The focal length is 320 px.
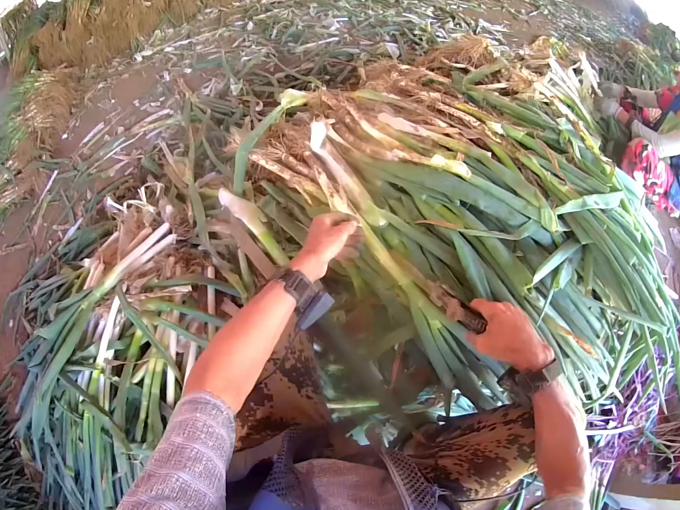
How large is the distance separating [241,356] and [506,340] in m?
0.348

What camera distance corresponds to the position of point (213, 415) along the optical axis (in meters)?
0.266

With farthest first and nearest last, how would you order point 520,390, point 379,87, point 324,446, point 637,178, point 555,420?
point 637,178 → point 379,87 → point 324,446 → point 520,390 → point 555,420

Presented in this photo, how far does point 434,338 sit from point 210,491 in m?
0.444

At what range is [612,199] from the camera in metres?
0.440

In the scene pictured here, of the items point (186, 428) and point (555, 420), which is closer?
point (186, 428)

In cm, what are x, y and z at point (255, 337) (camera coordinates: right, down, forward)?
(-10.5, 10.1, 37.2)

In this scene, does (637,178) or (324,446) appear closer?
(324,446)

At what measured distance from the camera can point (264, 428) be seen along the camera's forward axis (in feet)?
1.538

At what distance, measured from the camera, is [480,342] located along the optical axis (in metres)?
0.413

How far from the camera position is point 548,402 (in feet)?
1.039

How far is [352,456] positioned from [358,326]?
0.276 meters

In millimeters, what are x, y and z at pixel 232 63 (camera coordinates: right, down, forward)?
(-596, -1018, 1391)

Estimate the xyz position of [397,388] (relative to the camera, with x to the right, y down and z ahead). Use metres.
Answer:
(0.107, 0.257, 0.561)

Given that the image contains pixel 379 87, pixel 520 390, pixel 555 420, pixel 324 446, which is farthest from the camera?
pixel 379 87

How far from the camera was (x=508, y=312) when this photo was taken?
401 mm

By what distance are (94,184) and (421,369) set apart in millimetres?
1520

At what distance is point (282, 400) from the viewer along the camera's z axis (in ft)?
1.599

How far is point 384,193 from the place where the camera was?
0.612 m

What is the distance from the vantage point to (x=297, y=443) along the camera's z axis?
0.389 m

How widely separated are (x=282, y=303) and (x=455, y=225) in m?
0.327

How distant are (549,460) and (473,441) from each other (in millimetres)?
142

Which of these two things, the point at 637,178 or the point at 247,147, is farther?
the point at 637,178
